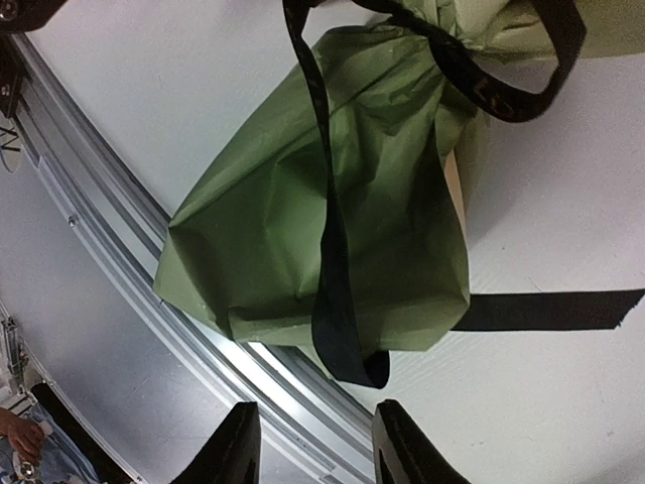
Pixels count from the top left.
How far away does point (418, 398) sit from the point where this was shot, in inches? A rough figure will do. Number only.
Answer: 8
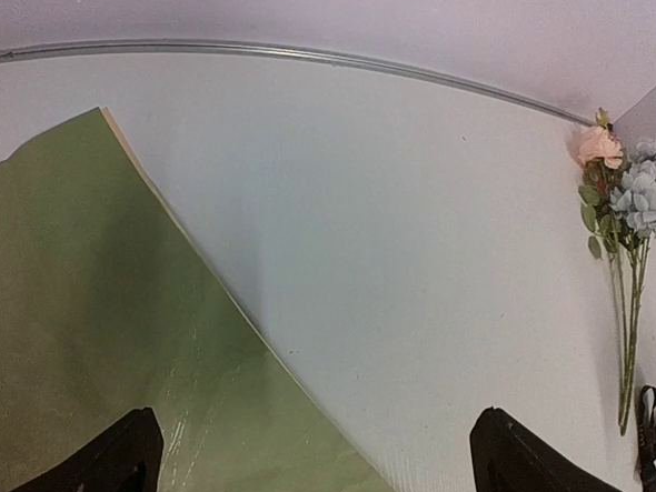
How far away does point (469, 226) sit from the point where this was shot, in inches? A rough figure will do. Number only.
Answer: 15
